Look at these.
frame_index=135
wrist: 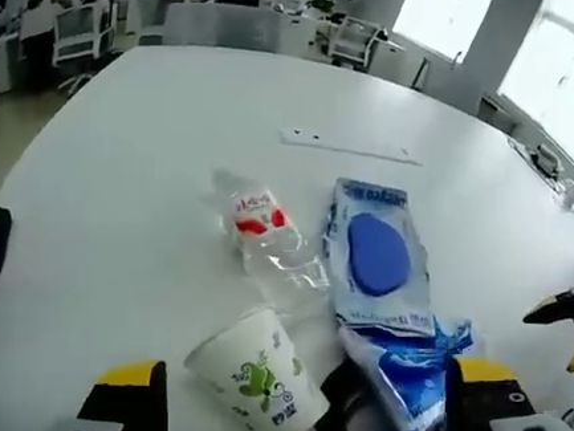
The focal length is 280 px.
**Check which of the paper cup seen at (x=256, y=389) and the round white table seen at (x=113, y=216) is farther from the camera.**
the round white table

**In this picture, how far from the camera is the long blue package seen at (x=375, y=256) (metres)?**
0.290 m

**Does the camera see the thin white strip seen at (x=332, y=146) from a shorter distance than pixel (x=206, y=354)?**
no

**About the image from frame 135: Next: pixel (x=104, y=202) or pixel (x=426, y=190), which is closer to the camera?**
pixel (x=104, y=202)

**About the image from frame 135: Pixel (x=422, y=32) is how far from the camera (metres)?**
2.850 m

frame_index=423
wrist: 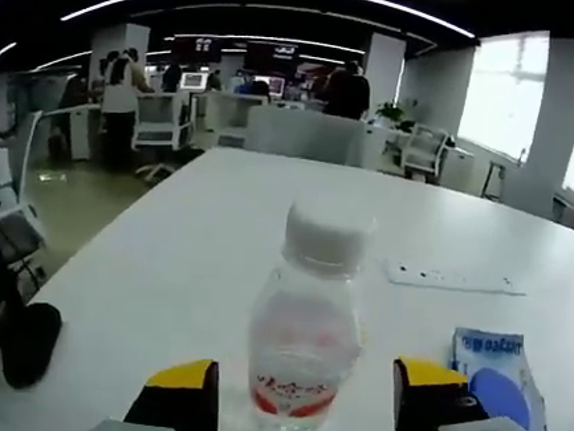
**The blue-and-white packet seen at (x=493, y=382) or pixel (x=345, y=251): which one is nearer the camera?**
pixel (x=345, y=251)

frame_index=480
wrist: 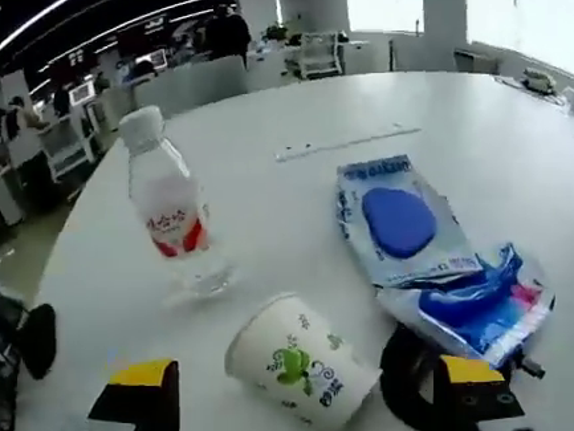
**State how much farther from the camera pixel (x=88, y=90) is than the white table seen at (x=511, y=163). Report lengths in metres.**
2.077 m

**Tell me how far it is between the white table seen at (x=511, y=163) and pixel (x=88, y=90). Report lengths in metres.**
3.720 m

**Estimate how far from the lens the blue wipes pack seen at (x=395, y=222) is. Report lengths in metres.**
0.278 m

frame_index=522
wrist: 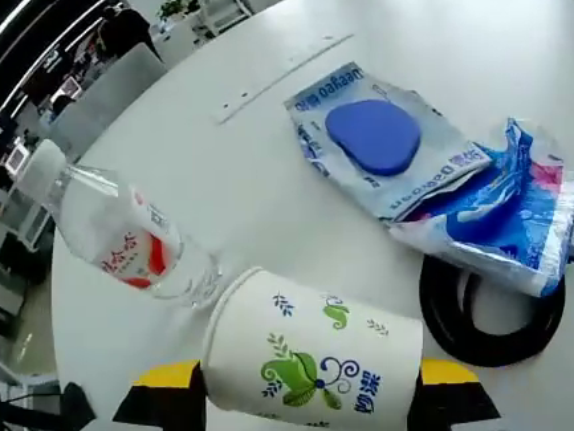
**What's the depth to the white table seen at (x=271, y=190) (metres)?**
0.266 m

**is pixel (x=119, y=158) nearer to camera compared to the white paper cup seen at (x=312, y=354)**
no

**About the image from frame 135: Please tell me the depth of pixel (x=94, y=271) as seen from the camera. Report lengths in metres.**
0.217 m

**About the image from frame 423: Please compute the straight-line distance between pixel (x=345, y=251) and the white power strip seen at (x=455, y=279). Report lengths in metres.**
0.386 m

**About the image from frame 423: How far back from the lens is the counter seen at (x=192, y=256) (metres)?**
0.355 m

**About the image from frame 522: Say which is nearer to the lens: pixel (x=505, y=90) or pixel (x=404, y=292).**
pixel (x=404, y=292)

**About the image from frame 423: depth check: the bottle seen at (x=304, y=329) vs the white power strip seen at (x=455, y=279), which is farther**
the white power strip

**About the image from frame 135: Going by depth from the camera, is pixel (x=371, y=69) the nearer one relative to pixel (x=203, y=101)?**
no

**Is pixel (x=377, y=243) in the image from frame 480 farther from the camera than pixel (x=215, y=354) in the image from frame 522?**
yes

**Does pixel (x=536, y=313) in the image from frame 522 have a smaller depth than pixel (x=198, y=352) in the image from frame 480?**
yes

